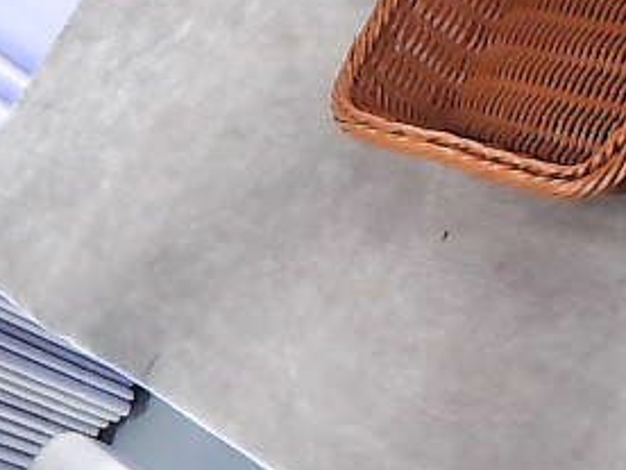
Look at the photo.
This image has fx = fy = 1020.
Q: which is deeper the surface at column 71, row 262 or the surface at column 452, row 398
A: The surface at column 71, row 262.
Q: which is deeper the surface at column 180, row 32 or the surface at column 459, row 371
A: The surface at column 180, row 32.
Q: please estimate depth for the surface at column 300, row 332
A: 22.5 inches.
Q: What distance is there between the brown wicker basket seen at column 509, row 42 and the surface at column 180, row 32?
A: 12.1 inches.
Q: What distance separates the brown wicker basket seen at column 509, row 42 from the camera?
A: 21.8 inches.
